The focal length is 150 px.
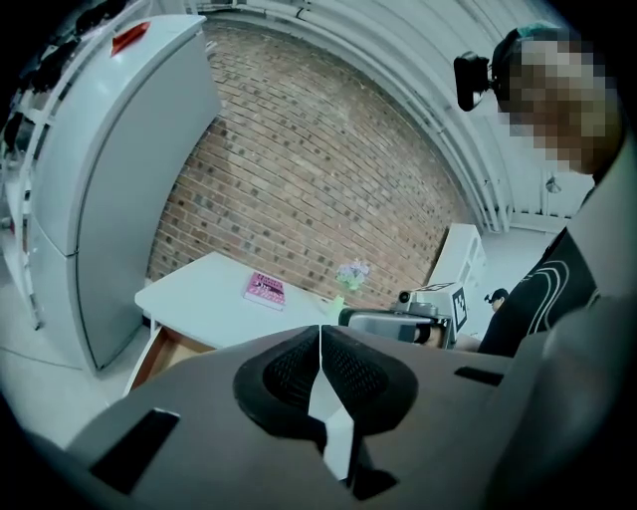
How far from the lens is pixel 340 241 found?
107.0cm

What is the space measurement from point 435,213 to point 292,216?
1491mm

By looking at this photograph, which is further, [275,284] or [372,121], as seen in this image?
[372,121]

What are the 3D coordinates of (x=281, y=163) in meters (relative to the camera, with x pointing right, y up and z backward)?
(-0.233, 0.562, -0.843)

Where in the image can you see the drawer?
(164,352)

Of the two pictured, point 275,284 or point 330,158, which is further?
point 330,158

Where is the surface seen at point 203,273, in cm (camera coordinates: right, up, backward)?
(-47.9, -8.2, -53.5)

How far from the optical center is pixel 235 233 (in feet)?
2.779

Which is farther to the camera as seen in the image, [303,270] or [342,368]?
[303,270]

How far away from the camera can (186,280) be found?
1.405 ft

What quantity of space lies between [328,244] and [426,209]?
1.103m

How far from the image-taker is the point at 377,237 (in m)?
1.161

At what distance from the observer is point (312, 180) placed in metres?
0.923

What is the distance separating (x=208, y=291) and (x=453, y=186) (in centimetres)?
245.1

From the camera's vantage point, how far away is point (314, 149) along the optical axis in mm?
882

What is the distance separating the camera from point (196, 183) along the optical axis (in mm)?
713

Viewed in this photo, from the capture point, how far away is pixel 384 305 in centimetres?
134.5

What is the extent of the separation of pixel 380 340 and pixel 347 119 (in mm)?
1353
